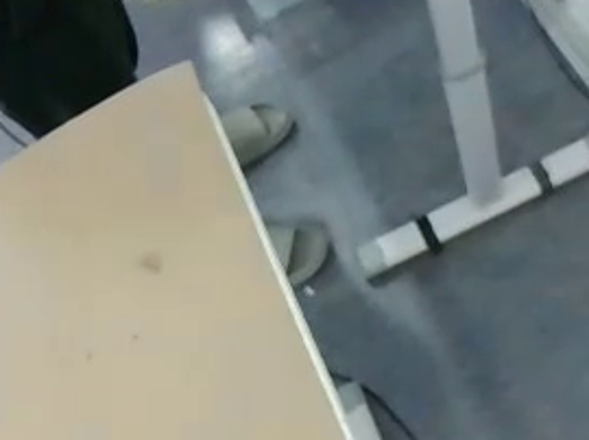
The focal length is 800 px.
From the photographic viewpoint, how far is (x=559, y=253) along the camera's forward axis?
153.9 cm

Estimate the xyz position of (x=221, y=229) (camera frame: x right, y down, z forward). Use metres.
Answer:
(-0.047, 0.006, 0.511)

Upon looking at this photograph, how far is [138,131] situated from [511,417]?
1.073 meters

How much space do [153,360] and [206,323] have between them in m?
0.040

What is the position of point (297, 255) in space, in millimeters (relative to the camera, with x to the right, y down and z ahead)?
(6, 76, 1688)

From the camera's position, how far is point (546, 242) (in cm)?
156.0

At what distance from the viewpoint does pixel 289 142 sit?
184.6cm

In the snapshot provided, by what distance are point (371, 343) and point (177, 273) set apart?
3.609 ft

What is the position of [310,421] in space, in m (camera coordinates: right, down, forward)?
(0.008, 0.111, 0.430)

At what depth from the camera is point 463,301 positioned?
5.077 ft

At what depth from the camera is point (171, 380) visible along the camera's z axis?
1.532 ft

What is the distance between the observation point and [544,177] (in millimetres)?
1621

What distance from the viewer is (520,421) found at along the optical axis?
1399 mm

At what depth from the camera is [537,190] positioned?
1.611m

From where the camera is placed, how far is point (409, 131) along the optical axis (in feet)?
5.829

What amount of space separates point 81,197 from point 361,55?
1.449 meters
